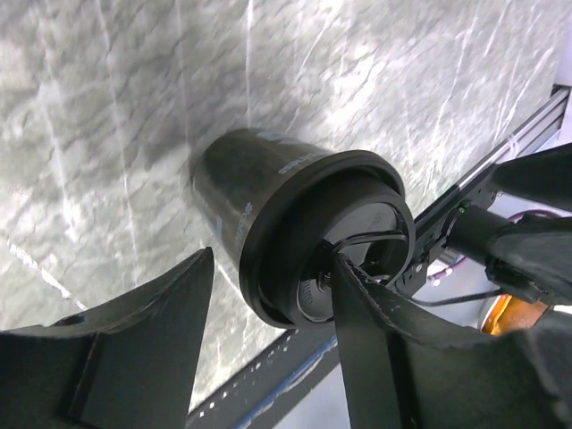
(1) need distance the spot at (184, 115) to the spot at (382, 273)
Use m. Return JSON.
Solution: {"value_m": 0.132}
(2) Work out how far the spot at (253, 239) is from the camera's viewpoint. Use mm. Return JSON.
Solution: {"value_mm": 136}
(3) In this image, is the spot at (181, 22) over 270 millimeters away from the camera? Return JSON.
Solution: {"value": false}
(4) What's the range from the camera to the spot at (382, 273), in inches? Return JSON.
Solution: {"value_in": 6.6}
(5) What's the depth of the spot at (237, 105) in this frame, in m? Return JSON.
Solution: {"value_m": 0.207}
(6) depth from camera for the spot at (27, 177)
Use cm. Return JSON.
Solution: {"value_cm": 15.9}
